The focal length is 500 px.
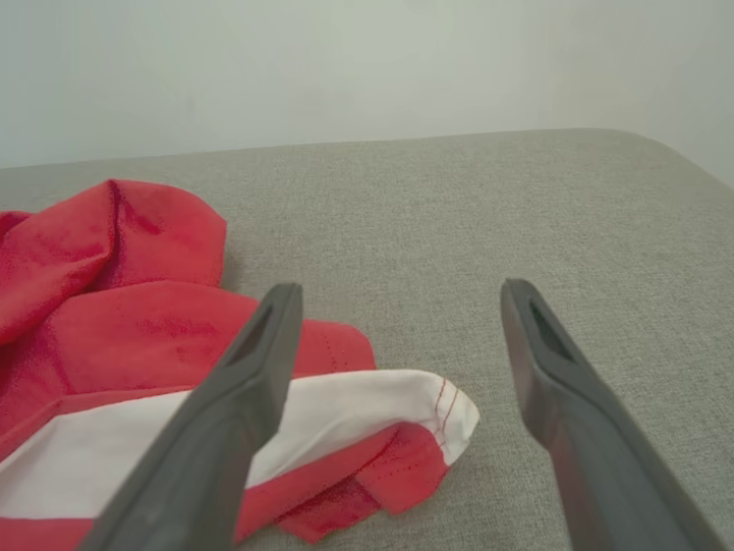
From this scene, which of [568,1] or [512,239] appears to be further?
[568,1]

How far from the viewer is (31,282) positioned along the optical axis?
0.733 feet

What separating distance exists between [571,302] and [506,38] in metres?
0.424

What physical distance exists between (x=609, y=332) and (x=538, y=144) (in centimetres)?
25.2

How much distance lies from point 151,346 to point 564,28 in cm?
56.4

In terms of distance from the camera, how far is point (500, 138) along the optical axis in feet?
1.508

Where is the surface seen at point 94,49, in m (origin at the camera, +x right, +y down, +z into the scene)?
(-0.291, -0.243, 0.561)

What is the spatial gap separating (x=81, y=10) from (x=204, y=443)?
2.024 feet

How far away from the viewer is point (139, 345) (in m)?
0.200

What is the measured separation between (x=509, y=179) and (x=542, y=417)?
1.019 ft

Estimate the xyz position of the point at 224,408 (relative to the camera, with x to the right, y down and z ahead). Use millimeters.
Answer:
(-22, 21, 79)

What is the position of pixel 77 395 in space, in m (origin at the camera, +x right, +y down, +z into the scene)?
(-0.106, 0.044, 0.192)

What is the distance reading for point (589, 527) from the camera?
64 millimetres

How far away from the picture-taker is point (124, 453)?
18.1 centimetres

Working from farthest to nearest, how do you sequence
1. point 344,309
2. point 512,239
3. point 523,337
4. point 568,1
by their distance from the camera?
point 568,1 → point 512,239 → point 344,309 → point 523,337

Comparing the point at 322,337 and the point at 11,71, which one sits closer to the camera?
the point at 322,337

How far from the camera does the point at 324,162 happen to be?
0.410 m

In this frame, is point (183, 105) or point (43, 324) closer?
point (43, 324)

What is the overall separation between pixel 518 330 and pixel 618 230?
0.822 ft

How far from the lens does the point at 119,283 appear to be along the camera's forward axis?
0.230 metres

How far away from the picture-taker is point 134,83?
58.1cm

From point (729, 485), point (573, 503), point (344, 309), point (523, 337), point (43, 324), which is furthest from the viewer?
point (344, 309)

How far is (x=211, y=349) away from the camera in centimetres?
19.9
